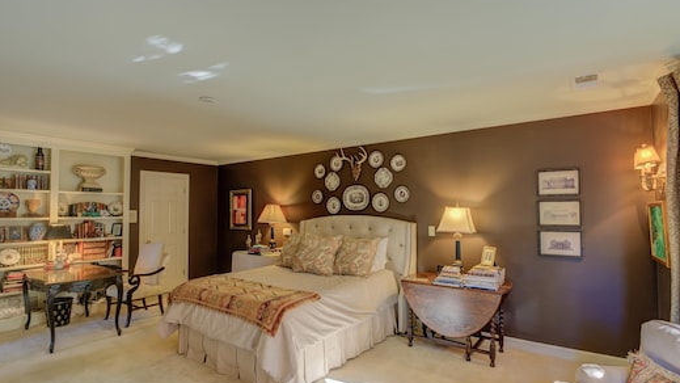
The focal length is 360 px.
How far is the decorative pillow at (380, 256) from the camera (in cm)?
397.2
